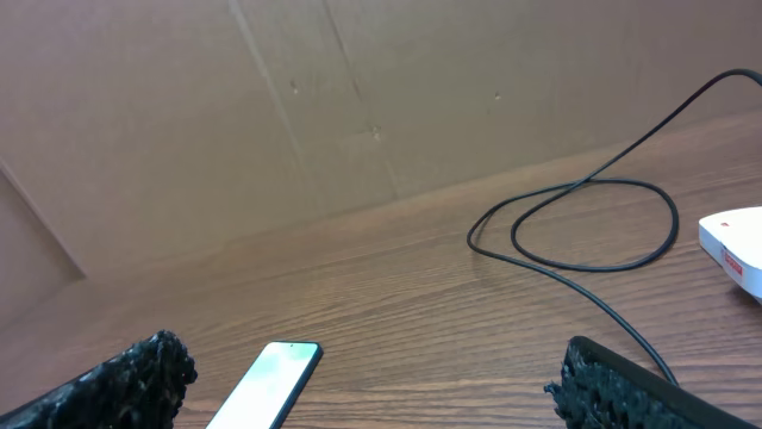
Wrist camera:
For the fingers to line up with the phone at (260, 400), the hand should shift 108 mm left.
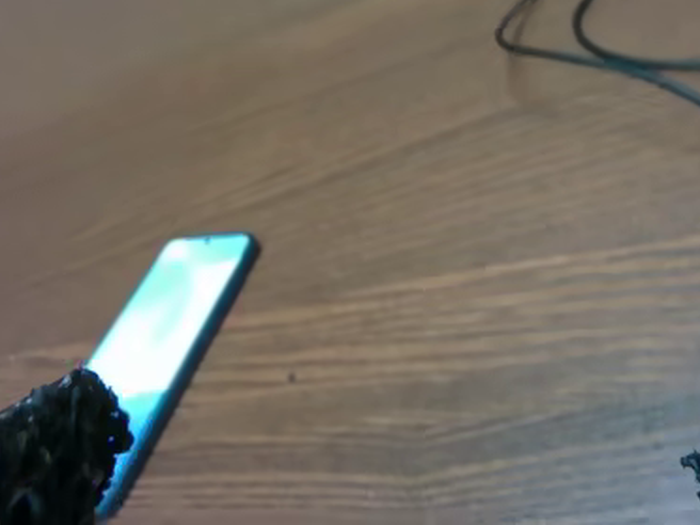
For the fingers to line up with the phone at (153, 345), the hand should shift 142 mm left.
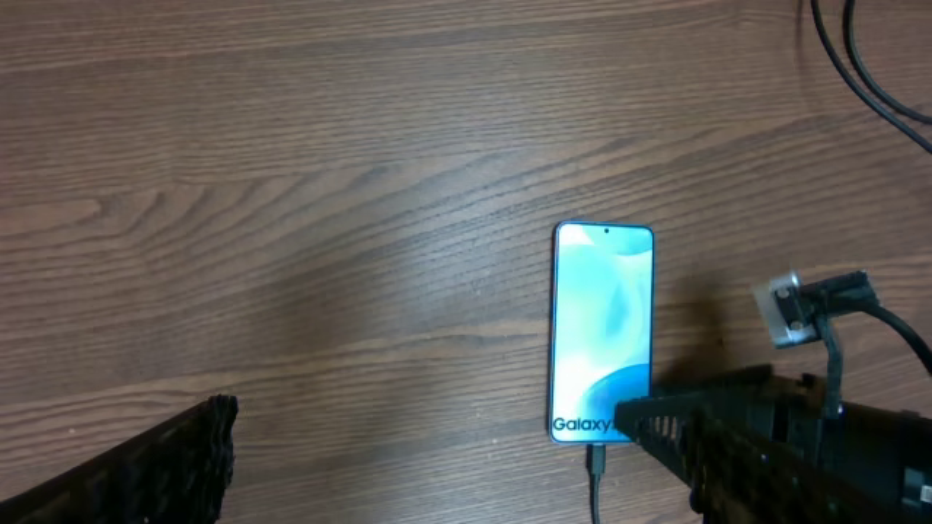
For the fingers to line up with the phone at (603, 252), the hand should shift 98 mm right.
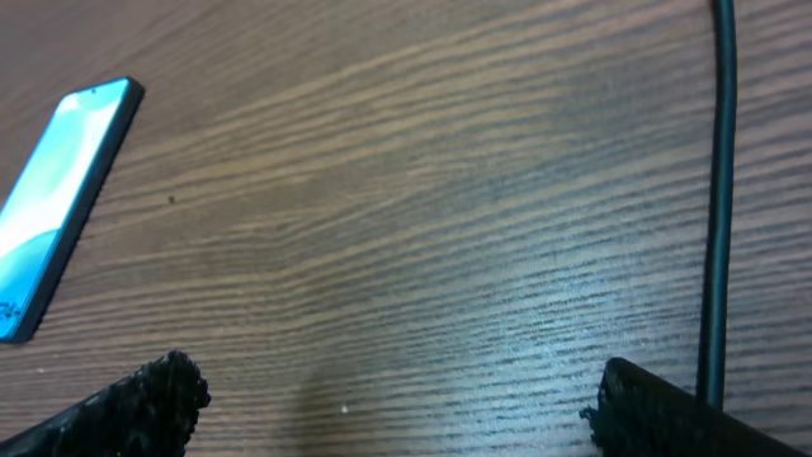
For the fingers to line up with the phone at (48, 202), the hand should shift 197 mm left.
